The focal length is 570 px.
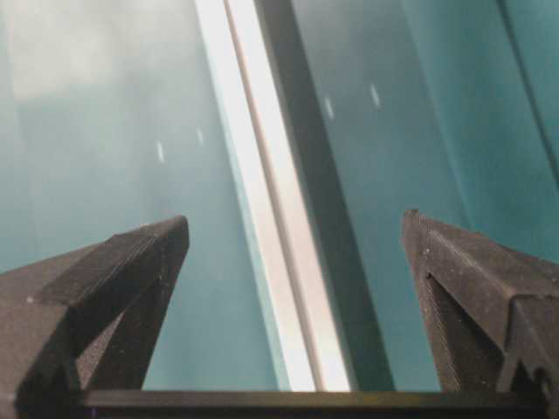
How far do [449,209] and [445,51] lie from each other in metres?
0.098

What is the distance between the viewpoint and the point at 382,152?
0.349m

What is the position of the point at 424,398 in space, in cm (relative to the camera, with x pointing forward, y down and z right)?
(7.5, 2.4, 2.0)

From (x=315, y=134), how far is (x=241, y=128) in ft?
0.210

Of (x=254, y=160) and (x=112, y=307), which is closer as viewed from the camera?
(x=112, y=307)

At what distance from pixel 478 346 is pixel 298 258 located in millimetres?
198

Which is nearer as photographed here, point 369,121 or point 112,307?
point 112,307

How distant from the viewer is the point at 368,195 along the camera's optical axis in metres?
0.347

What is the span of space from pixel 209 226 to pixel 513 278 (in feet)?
0.906

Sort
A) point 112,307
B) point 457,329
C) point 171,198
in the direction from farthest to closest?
point 171,198 → point 457,329 → point 112,307

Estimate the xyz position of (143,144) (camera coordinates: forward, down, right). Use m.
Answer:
(0.376, -0.048, -0.088)

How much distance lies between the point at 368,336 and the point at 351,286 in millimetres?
31

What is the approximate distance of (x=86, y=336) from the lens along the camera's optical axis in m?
0.090

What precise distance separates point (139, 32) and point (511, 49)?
0.241 metres

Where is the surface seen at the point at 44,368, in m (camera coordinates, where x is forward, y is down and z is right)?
(0.076, 0.020, -0.031)

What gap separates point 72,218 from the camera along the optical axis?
1.237 feet

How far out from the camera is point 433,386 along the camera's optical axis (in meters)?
0.326

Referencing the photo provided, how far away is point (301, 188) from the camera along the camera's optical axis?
322 mm

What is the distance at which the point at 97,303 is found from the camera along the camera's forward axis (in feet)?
0.308

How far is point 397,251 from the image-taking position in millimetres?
339

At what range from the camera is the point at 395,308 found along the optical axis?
0.334 metres

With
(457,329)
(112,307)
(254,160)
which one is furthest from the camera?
(254,160)

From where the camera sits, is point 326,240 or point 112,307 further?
point 326,240
